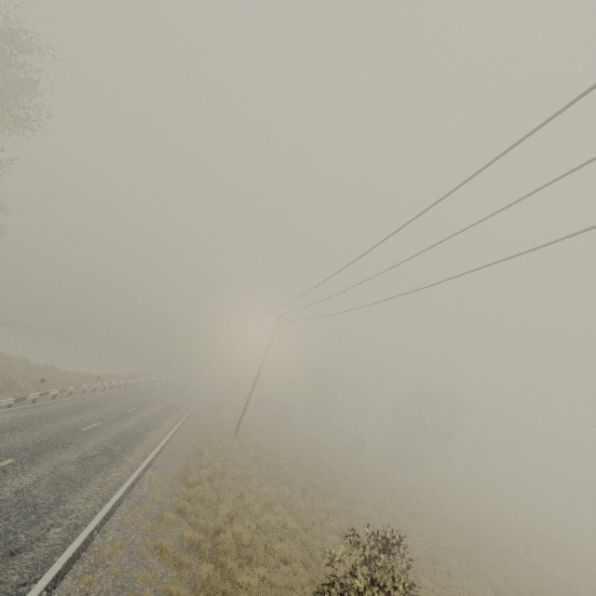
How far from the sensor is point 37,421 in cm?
1419

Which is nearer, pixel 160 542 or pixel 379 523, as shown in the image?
pixel 160 542

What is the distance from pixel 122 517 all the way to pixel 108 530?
2.99 feet

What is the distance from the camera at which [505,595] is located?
13.6m

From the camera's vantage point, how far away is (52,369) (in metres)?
26.6

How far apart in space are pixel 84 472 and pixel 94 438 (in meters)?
4.11

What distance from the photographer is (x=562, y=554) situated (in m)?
24.3

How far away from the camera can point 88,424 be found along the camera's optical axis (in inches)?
637

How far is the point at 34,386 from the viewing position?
69.3 ft

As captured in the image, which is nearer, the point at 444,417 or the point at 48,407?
the point at 48,407

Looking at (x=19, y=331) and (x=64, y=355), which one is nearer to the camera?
(x=64, y=355)

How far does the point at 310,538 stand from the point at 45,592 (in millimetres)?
8600

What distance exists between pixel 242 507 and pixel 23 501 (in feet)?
23.7

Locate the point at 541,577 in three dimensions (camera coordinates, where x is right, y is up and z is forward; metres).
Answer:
(14.58, -16.76, 17.84)

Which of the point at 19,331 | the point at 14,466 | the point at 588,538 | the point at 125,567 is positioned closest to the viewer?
the point at 125,567

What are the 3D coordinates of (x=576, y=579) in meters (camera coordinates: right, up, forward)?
(18.06, -18.24, 19.30)

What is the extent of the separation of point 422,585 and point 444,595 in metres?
0.85

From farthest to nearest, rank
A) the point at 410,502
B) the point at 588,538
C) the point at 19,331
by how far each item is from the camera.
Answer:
the point at 19,331 > the point at 588,538 > the point at 410,502

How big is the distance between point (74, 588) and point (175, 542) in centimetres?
326
